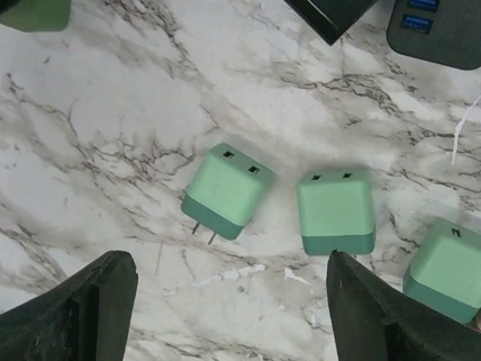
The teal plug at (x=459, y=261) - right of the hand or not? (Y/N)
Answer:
Y.
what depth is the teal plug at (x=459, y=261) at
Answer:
263 millimetres.
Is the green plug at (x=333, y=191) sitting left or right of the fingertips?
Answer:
Right.
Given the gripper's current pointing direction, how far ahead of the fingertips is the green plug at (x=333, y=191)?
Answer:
97 millimetres.
